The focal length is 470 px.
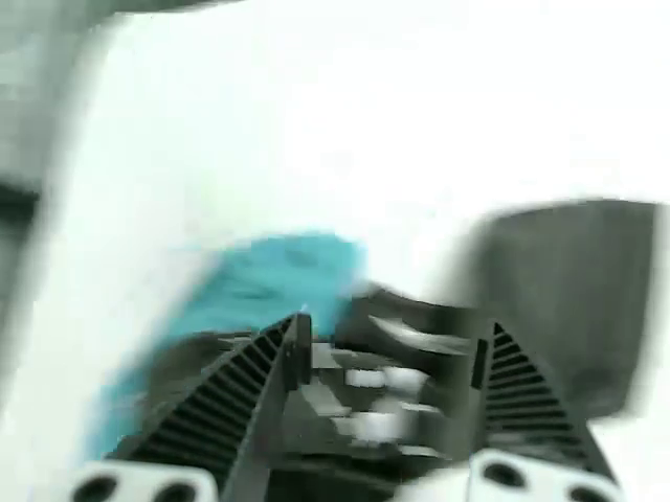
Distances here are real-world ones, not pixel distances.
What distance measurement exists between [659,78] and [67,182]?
43.5 centimetres

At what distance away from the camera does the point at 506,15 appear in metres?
0.299

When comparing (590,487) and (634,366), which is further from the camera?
(634,366)

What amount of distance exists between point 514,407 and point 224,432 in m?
0.054

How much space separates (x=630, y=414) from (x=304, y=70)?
0.962 ft

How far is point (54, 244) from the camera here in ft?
1.296

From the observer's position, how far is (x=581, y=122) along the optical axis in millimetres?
269

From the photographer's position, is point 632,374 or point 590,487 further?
point 632,374

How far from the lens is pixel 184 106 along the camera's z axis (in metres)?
0.379

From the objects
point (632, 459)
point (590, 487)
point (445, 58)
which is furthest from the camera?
point (445, 58)

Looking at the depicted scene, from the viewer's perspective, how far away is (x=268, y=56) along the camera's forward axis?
35.9 cm

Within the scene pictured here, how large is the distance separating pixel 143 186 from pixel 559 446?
0.362 m

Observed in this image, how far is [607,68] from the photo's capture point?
0.888 feet

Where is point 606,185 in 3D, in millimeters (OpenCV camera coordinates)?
(149, -36, 260)

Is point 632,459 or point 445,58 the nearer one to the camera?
point 632,459

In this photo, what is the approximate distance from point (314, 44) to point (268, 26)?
4.7cm

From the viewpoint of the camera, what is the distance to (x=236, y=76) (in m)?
0.366

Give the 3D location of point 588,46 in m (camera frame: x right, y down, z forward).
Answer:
(0.149, -0.119, 0.277)

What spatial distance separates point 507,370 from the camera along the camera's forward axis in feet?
0.324

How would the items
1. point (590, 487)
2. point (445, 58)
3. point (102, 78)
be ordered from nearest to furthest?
point (590, 487), point (445, 58), point (102, 78)

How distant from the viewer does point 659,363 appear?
23.5 centimetres

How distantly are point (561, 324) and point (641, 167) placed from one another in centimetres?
9.5

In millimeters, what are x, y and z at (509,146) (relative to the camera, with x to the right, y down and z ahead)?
(104, -62, 283)
